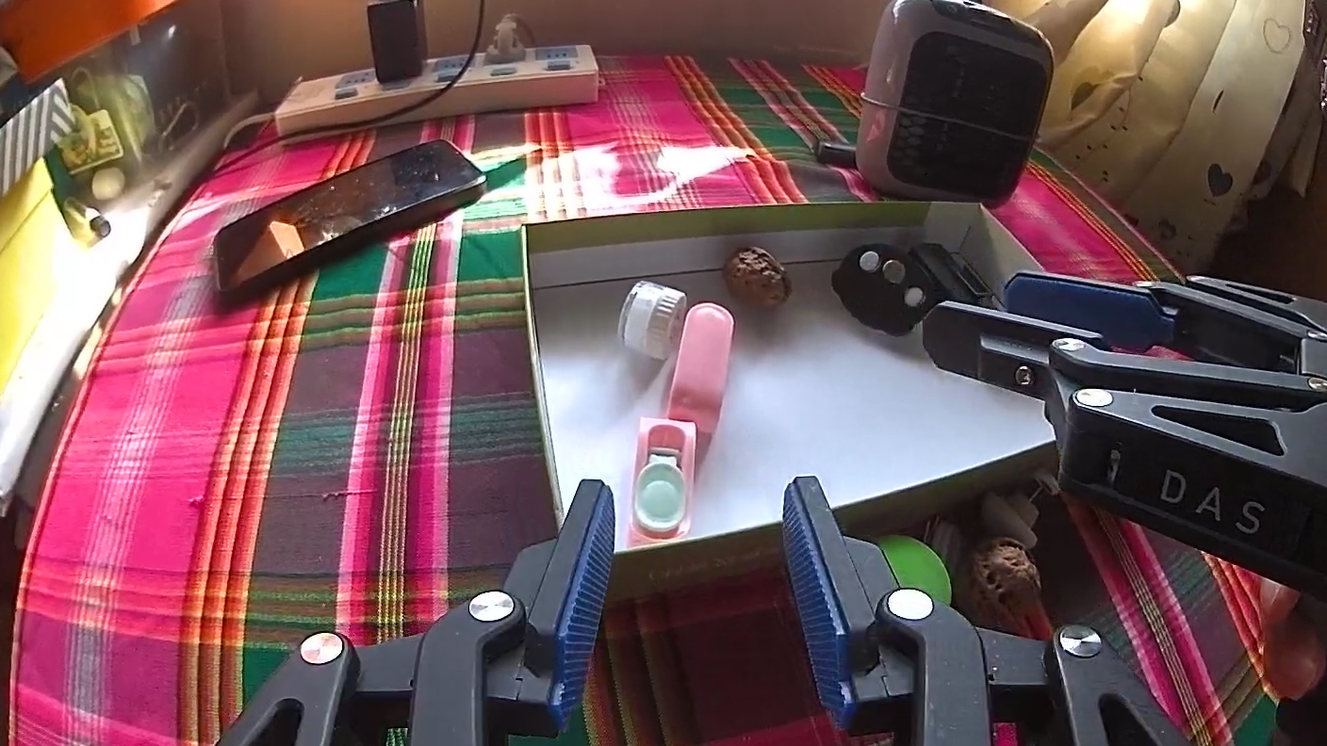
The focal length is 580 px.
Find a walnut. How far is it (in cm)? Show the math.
Position in the image: (756, 278)
Opposite edges: (725, 265), (791, 289)
Apparent size = √((791 − 725)² + (289 − 265)²) = 70 px
True size ≈ 2.9 cm
Depth = focal length × true size / apparent size = 580 × 2.9 / 70 = 24.0 cm
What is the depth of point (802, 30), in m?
0.53
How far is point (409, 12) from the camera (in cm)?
32.9
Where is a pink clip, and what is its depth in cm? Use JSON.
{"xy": [673, 439], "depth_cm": 18.1}
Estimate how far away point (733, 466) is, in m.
0.20
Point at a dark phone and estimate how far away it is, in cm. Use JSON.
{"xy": [411, 188], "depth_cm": 28.2}
